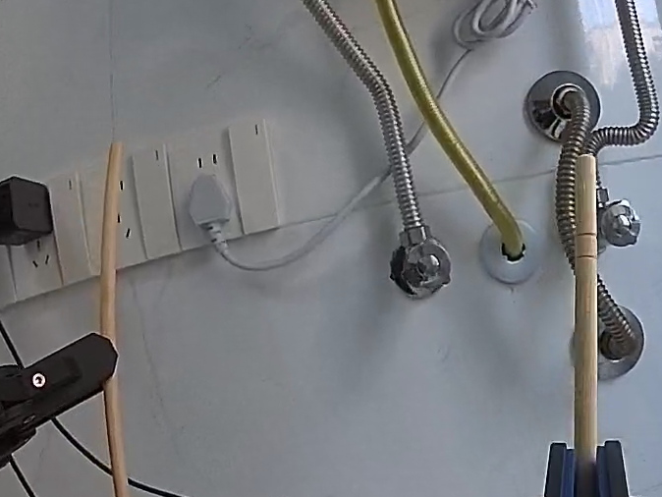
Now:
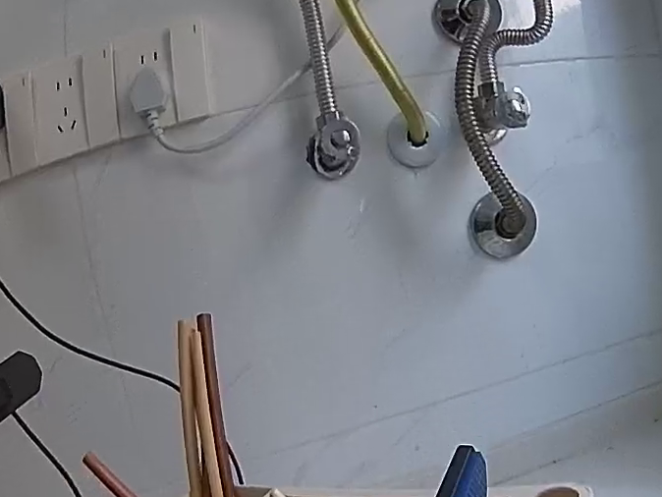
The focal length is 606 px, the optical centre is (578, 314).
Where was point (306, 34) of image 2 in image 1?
[383, 136]
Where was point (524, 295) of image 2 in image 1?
[630, 415]
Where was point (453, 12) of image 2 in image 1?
[546, 104]
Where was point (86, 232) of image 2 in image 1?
[150, 349]
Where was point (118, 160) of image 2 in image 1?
[180, 274]
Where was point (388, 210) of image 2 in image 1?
[483, 331]
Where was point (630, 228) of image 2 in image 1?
out of view
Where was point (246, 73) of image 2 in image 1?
[317, 179]
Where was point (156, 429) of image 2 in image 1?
out of view
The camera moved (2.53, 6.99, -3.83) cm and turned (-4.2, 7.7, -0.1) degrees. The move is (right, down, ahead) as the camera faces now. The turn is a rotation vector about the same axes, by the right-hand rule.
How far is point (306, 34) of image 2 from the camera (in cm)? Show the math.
In image 1: (383, 136)
Lens distortion: too large to triangulate
Depth by eye ≈ 43.2 cm
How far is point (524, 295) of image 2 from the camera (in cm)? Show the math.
In image 1: (630, 415)
Lens distortion: small
With the camera's turn undone = (630, 415) rotated by (4.2, -7.7, 0.1) degrees = (548, 370)
Shift in y = 370 − 295 = 75 px
Pixels from centre = 370 − 314 = 56 px
Depth = (focal length × move down − pixels from centre × move ahead) ÷ shift = (606 × 6.99 − 56 × (-3.83)) ÷ 75 = (4235.94 − (-214.48)) ÷ 75 = 4450.42 ÷ 75 = 59.3 cm
